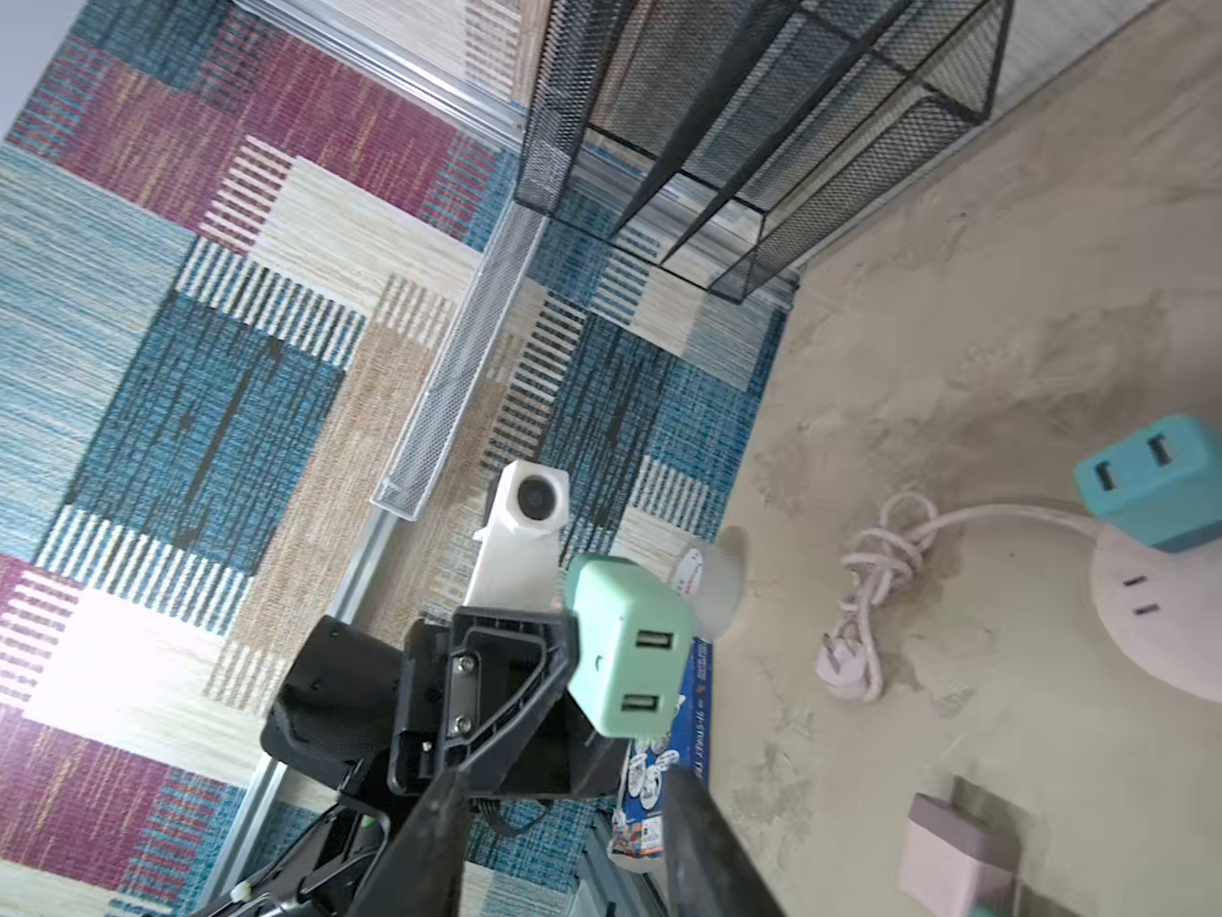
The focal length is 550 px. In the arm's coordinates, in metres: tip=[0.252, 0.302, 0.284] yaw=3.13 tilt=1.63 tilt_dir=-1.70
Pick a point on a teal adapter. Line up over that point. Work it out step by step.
Teal adapter: pixel (1181, 485)
Going straight down, the gripper lands: right of the image
Offset right in the image ≈ 0.108 m, after correcting for the viewing angle (in raw pixels, the point is left of the landing spot)
Offset up in the image ≈ 0.112 m
Image right, in the arm's axes = (cos(yaw), sin(yaw)) = (cos(3.13), sin(3.13)) = (-1.000, 0.012)
Image up, in the arm's axes = (-sin(yaw), cos(yaw)) = (-0.012, -1.000)
Move = offset right · image right + offset up · image up = 0.108 · (-1.000, 0.012) + 0.112 · (-0.012, -1.000) = (-0.109, -0.111) m
New position = tip + move = (0.252, 0.302) + (-0.109, -0.111) = (0.143, 0.191) m
Length of the move = √((-0.109)² + (-0.111)²) = 0.156 m
Lined up before the move (within 0.02 m)? 0.156 ≥ 0.02, so no
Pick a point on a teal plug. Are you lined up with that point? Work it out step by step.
Teal plug: pixel (636, 618)
Going straight down, the gripper lands: right of the image
Offset right in the image ≈ 0.005 m, after correcting for the viewing angle (in raw pixels, the point is left of the landing spot)
Offset up in the image ≈ 0.060 m
Image right, in the arm's axes = (cos(yaw), sin(yaw)) = (cos(3.13), sin(3.13)) = (-1.000, 0.012)
Image up, in the arm's axes = (-sin(yaw), cos(yaw)) = (-0.012, -1.000)
Move = offset right · image right + offset up · image up = 0.005 · (-1.000, 0.012) + 0.060 · (-0.012, -1.000) = (-0.006, -0.060) m
New position = tip + move = (0.252, 0.302) + (-0.006, -0.060) = (0.246, 0.242) m
Length of the move = √((-0.006)² + (-0.060)²) = 0.060 m
Lined up (within 0.02 m)? 0.060 ≥ 0.02, so no
